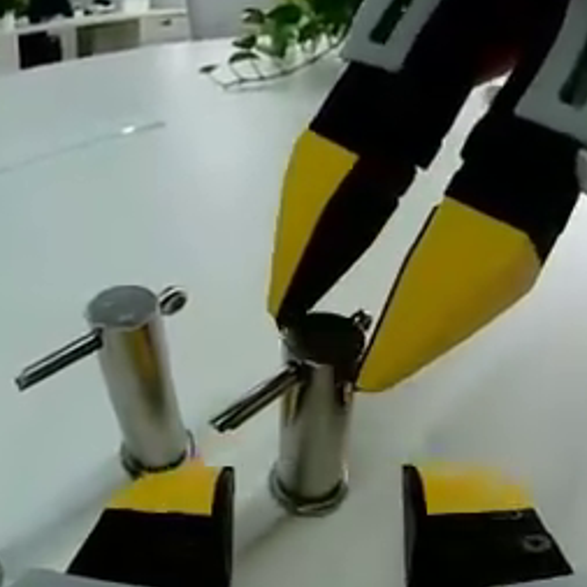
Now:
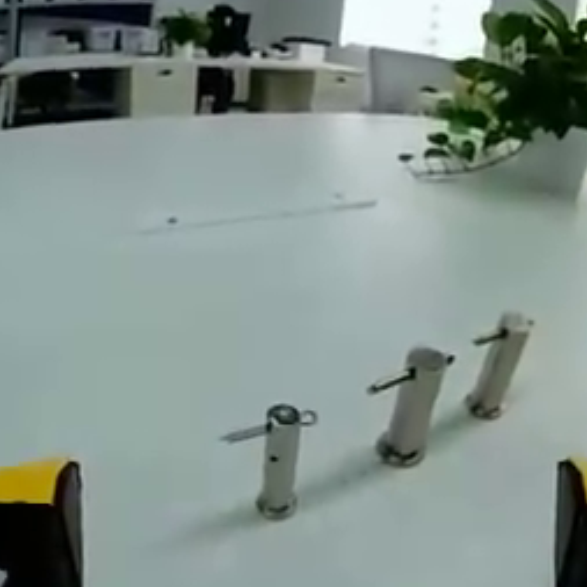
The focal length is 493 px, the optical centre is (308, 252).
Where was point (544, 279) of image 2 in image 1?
hidden
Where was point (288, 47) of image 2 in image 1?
[111, 0]
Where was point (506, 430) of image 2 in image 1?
hidden
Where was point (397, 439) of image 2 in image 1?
[127, 449]
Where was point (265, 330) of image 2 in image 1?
out of view
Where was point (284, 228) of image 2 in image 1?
[46, 169]
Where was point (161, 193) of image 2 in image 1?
out of view
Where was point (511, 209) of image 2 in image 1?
hidden
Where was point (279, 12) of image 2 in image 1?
out of view
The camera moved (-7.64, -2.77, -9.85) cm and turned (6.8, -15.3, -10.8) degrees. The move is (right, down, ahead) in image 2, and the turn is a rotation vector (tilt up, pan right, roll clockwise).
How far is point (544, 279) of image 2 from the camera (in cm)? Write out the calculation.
Match in image 1: hidden, so can't triangulate
Depth by eye ≈ 47.1 cm
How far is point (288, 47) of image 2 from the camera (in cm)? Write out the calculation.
Match in image 1: (111, 0)
Lens distortion: too large to triangulate
Depth by eye ≈ 383.1 cm
